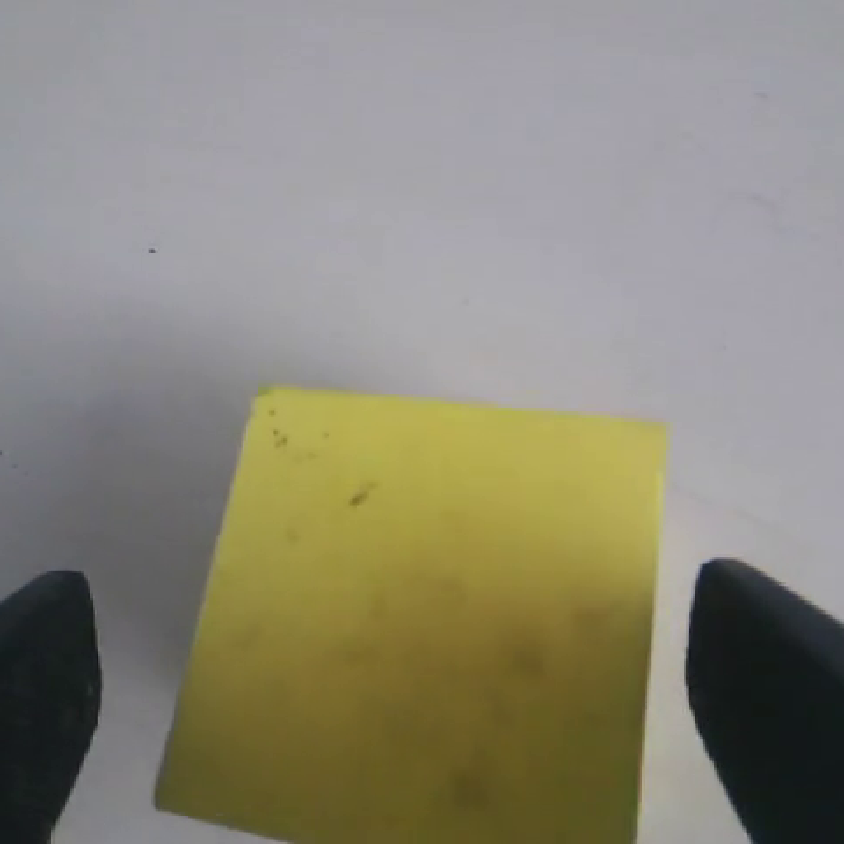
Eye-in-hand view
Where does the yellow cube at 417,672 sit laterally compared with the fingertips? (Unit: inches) Right 0.1 in
